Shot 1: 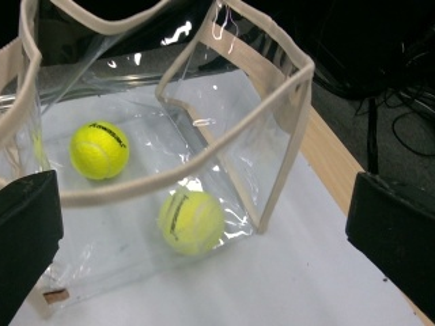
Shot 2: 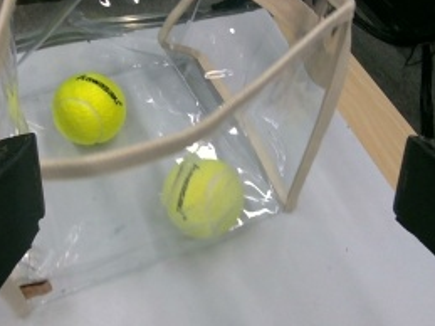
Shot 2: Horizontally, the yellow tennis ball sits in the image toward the left.
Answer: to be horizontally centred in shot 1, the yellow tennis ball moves right.
